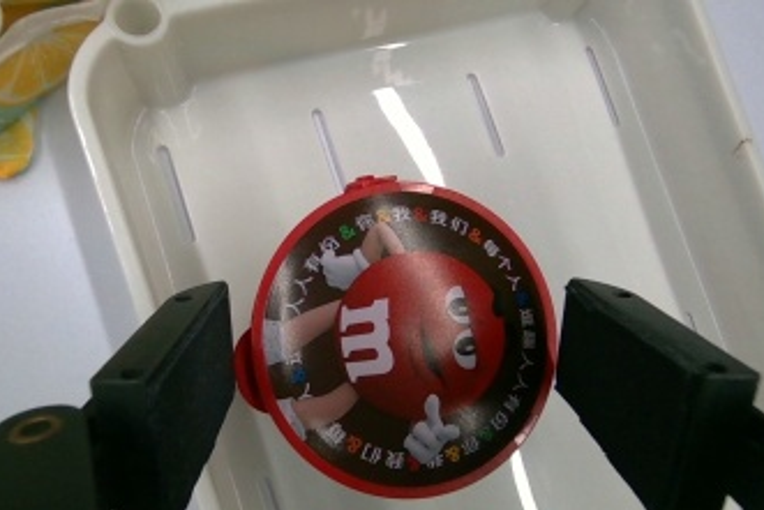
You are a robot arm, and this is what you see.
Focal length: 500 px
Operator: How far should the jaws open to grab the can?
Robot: 5.5 cm.
